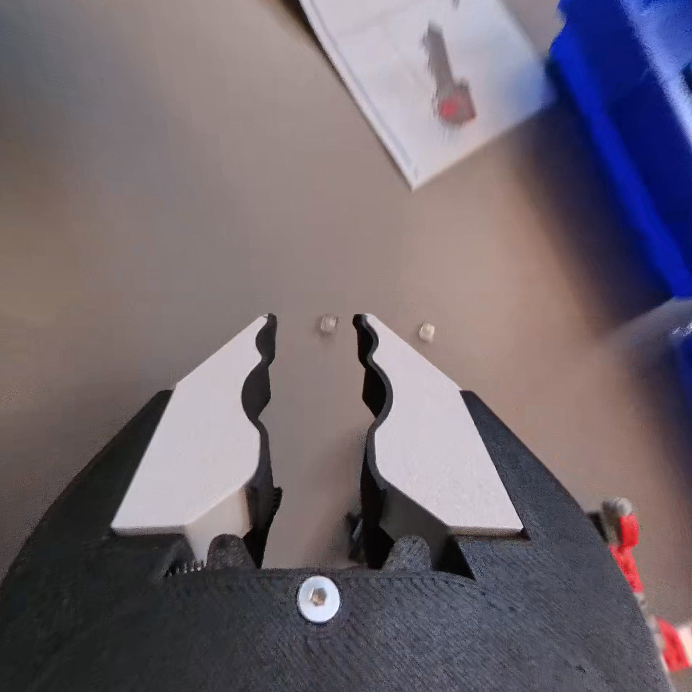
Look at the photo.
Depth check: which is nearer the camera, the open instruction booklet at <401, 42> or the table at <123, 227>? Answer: table
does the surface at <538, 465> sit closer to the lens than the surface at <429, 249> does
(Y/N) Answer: Y
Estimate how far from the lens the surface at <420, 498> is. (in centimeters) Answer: 6.9
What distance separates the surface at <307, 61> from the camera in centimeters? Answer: 20.6
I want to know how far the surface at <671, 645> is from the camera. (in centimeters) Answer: 20.9
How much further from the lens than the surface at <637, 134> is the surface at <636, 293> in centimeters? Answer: 3.7
